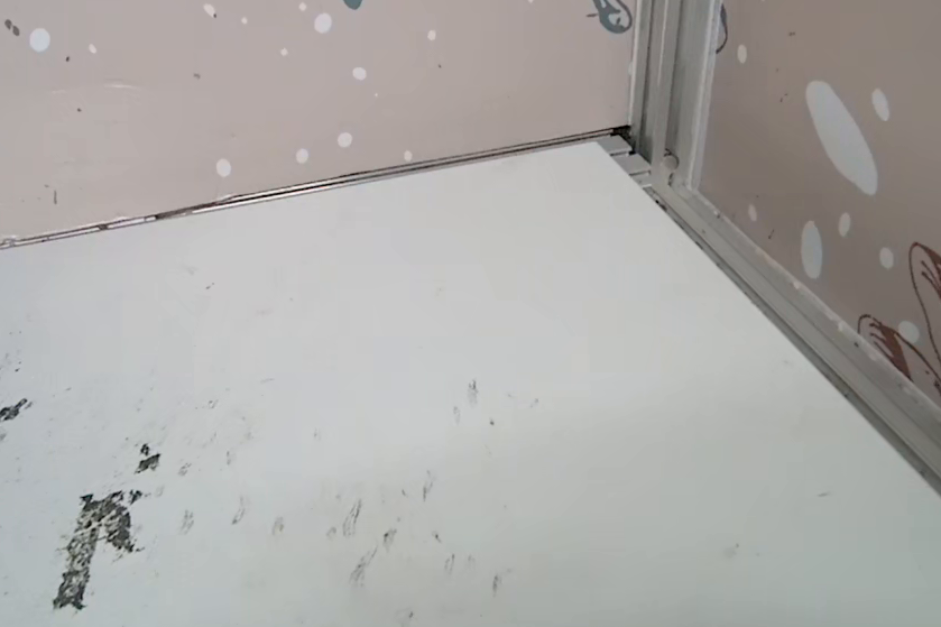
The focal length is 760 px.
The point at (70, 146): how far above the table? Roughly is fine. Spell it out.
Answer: three centimetres
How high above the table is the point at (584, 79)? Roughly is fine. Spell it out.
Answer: two centimetres
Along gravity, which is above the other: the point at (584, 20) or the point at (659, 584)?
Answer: the point at (584, 20)
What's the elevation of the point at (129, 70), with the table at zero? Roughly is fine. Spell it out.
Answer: seven centimetres
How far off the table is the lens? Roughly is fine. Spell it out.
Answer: twenty-one centimetres
